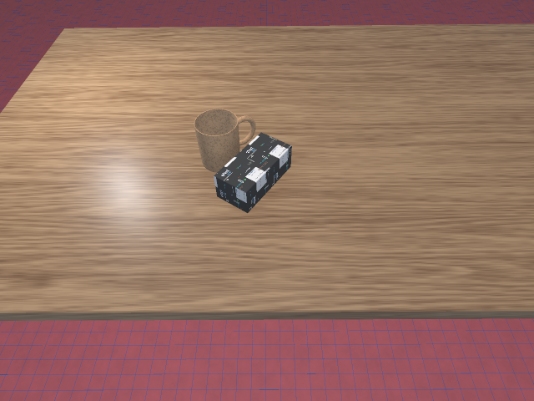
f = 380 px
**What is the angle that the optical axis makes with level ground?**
49 deg

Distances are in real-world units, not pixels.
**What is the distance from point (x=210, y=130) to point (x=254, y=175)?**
6 in

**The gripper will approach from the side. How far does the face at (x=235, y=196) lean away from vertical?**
0 deg

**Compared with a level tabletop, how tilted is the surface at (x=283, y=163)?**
90 deg

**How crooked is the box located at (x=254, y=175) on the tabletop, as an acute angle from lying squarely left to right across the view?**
55 deg

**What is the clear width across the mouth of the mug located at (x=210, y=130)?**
3 in

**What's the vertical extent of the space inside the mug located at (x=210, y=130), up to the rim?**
3 in

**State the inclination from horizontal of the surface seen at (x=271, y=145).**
0 deg

